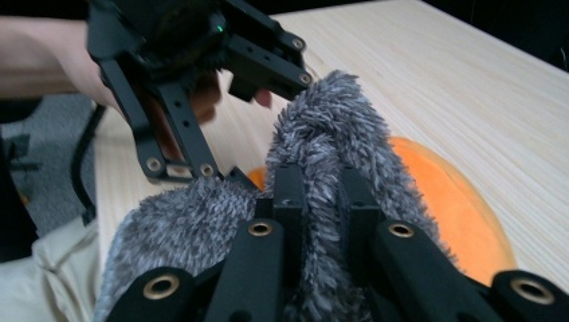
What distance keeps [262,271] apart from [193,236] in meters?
0.042

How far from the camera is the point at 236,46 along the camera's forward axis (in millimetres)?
152

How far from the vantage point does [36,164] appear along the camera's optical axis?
1.137m

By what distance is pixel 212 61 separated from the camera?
0.154m

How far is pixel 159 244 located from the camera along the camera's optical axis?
0.088 m

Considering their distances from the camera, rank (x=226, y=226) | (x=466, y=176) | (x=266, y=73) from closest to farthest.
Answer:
(x=226, y=226) → (x=266, y=73) → (x=466, y=176)

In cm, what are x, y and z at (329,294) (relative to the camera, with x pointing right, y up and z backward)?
(1.2, -3.4, -7.5)

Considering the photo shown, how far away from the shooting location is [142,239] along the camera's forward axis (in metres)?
0.089

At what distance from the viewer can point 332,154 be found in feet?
0.317

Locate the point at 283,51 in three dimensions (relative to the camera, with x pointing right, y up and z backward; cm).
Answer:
(0.0, 6.4, -17.0)

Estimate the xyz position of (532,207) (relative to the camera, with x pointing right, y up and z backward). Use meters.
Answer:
(0.213, -0.040, -0.249)

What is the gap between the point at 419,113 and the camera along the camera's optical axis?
1.091 ft

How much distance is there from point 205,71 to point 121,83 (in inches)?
1.72

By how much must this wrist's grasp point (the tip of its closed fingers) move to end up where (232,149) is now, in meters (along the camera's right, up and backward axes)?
(-0.058, 0.017, -0.170)

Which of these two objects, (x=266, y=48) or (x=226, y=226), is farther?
(x=266, y=48)

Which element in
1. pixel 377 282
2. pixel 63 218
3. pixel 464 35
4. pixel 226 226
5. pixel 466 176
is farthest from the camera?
pixel 63 218

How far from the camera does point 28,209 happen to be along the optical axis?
1.007 meters

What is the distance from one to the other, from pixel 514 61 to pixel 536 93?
0.085m

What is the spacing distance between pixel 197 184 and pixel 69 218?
1.133m

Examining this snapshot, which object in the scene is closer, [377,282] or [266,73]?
[377,282]

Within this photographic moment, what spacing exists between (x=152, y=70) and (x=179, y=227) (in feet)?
0.262

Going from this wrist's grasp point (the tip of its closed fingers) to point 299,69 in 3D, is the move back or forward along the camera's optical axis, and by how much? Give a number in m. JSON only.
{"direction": "forward", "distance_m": 0.051}

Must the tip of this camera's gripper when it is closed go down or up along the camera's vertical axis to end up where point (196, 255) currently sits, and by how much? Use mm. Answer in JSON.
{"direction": "down", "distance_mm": 22}

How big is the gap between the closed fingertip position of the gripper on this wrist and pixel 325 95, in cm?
3.4

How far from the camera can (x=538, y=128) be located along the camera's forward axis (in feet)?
1.059

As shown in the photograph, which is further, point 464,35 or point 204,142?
point 464,35

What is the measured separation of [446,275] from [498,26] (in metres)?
1.553
